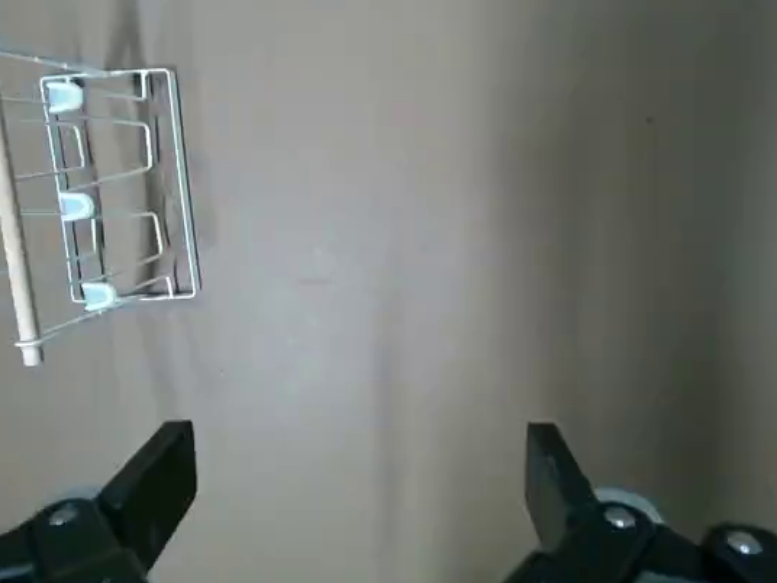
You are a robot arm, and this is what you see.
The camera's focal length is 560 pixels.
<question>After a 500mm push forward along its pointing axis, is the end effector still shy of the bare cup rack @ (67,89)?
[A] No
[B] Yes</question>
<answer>[A] No</answer>
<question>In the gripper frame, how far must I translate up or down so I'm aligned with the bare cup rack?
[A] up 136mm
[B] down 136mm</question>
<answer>[A] up 136mm</answer>
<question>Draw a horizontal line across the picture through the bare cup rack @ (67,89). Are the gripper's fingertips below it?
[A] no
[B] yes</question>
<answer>[B] yes</answer>
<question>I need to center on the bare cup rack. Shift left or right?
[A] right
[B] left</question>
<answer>[B] left</answer>
